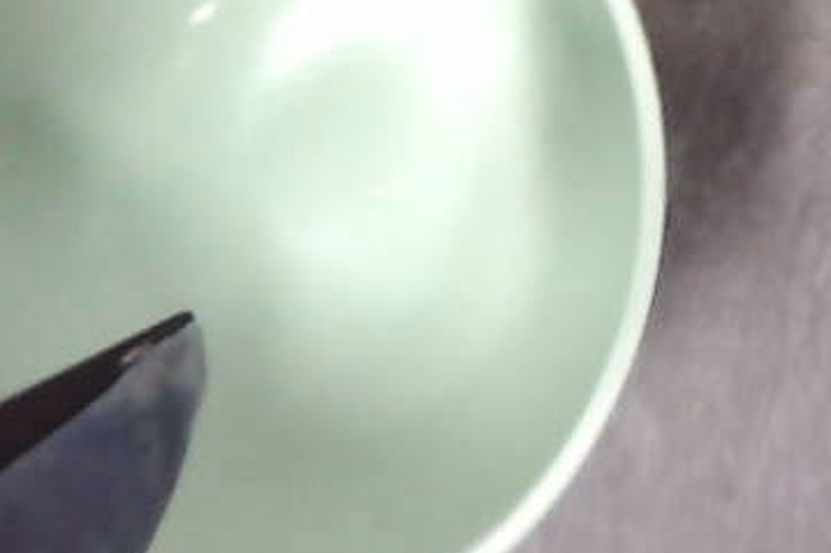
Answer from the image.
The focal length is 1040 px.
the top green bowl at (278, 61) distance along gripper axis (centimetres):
9.8
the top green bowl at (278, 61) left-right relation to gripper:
left
